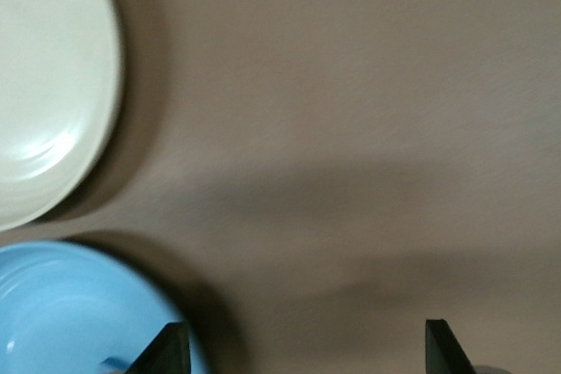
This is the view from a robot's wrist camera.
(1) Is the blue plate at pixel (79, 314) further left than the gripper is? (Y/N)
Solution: Y
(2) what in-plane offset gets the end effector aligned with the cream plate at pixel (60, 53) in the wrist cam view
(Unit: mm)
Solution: Getting the TCP in line with the cream plate at pixel (60, 53) takes 154mm left and 127mm up.
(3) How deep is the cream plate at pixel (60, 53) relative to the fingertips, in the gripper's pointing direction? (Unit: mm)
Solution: The gripper's remaining advance to be level with the cream plate at pixel (60, 53) is 93mm.
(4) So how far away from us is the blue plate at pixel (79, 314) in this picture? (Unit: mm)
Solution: The blue plate at pixel (79, 314) lies at roughly 246mm from the camera.
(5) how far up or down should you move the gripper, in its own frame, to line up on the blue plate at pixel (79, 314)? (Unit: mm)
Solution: The up/down offset of the blue plate at pixel (79, 314) from the tool axis, in gripper coordinates, is 32mm down.
